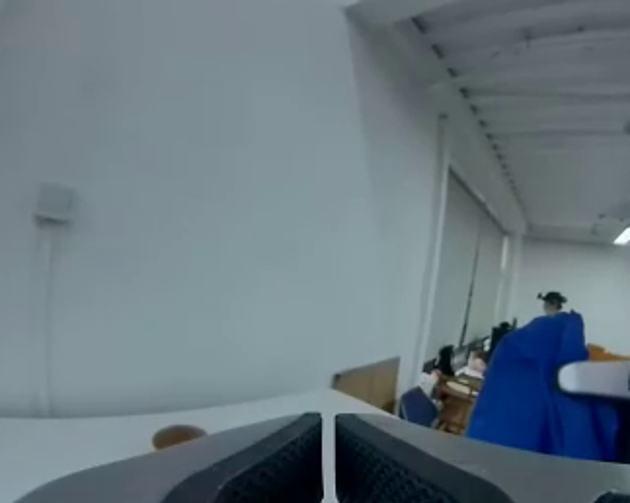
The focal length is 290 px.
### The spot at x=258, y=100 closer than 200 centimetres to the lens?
yep

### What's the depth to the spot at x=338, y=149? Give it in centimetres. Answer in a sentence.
Measured from the camera, the spot at x=338, y=149 is 121.5 centimetres away.

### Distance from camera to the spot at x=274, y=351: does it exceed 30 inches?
yep

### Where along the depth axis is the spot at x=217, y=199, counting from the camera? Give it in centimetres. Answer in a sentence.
The camera is separated from the spot at x=217, y=199 by 85.4 centimetres.

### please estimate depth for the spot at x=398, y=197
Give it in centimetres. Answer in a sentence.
The spot at x=398, y=197 has a depth from the camera of 158.3 centimetres.

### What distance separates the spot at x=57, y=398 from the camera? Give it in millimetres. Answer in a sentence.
From where the picture was taken, the spot at x=57, y=398 is about 547 millimetres away.

